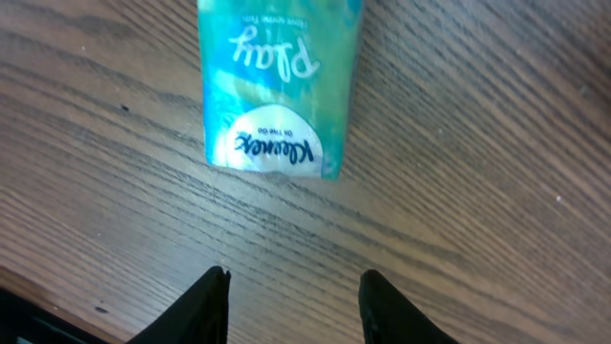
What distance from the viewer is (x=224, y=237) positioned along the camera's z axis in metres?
0.164

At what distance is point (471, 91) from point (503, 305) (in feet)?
0.373

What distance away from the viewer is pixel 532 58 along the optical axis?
11.1 centimetres

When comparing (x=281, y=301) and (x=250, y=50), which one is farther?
(x=281, y=301)

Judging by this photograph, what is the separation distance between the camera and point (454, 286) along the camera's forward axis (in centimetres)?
15.7

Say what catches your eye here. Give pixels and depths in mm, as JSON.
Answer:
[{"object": "tissues", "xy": [277, 86], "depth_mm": 99}, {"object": "desk", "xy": [478, 191], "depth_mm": 134}]

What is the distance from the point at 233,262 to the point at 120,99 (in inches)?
3.88

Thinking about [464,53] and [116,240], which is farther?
[116,240]

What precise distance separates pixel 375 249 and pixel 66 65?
0.166 m

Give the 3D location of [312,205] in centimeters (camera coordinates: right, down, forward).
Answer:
(0.5, 1.7, 14.8)

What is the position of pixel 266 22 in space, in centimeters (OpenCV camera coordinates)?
(-1.1, -4.4, 9.1)

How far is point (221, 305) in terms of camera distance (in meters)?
0.088

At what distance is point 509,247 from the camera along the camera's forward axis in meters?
0.143

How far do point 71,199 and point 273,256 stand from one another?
115 millimetres

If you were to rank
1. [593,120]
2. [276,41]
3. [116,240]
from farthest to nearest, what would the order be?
[116,240], [593,120], [276,41]

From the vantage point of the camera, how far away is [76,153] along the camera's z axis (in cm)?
15.5

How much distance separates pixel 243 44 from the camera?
0.095 m

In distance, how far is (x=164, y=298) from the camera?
0.190 metres
